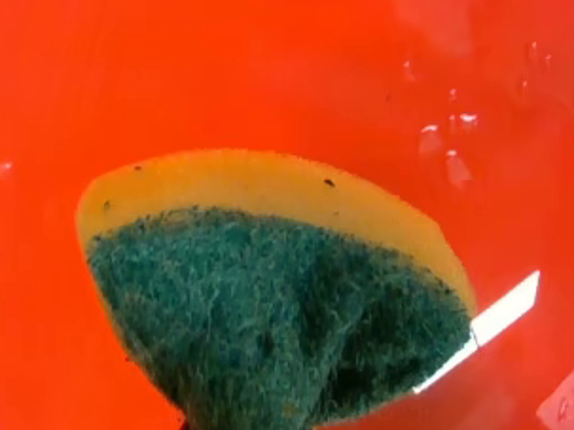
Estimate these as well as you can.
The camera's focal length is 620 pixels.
Question: Is it the point at (91, 95) or the sponge at (277, 304) that's farther from the camera?
Answer: point at (91, 95)

Question: which is nearer, the point at (451, 277) or the point at (116, 370)
Answer: point at (116, 370)

Question: The point at (27, 347) or the point at (381, 419), farther from camera?
Answer: point at (381, 419)

